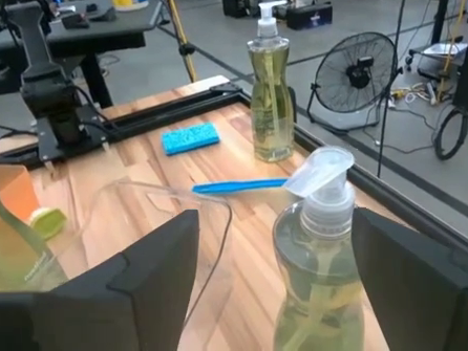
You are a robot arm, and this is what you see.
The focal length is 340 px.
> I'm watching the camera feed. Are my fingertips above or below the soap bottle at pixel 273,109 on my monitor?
Below.
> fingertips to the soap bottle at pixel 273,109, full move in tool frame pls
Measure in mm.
32 millimetres to the right, then 53 millimetres down, then 445 millimetres forward.
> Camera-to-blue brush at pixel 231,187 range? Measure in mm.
519 millimetres.
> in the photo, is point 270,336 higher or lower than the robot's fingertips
Lower.
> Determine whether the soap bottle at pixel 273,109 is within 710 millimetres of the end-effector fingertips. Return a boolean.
True
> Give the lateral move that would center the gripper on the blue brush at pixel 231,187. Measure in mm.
34 millimetres to the left.
